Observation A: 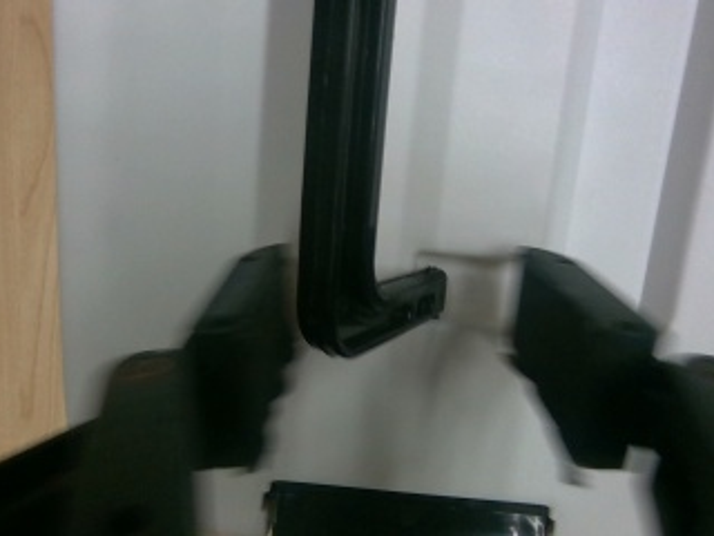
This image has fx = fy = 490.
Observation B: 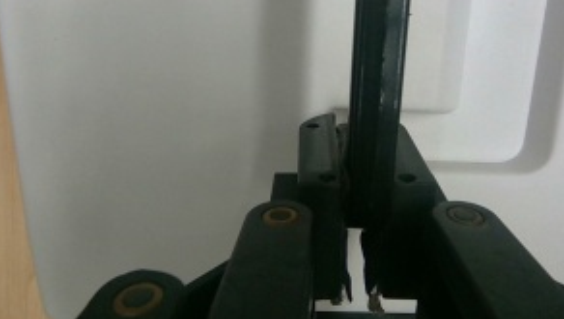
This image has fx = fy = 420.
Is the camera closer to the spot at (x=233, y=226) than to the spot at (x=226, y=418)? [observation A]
no

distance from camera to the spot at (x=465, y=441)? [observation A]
That's 11.6 centimeters.

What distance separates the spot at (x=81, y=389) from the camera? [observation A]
That's 10.4 centimeters.

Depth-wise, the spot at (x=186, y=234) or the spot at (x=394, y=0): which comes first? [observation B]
Should be the spot at (x=394, y=0).

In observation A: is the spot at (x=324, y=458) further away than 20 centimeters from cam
no

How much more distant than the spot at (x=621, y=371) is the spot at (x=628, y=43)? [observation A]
Approximately 3.7 centimeters.

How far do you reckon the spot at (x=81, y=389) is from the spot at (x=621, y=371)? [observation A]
They're about 10.4 centimeters apart.

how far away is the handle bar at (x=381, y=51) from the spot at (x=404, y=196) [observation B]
2.8 centimeters or so.

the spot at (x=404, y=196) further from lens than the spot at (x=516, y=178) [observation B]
no

